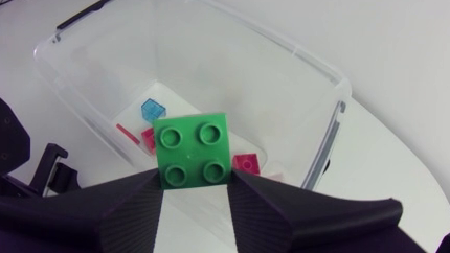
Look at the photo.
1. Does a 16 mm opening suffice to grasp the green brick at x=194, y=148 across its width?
no
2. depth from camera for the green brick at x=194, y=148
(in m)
The depth is 0.102 m.
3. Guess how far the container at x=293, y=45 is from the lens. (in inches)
8.8 in or so.
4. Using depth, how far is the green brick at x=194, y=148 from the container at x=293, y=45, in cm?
It comes to 17.7 cm.
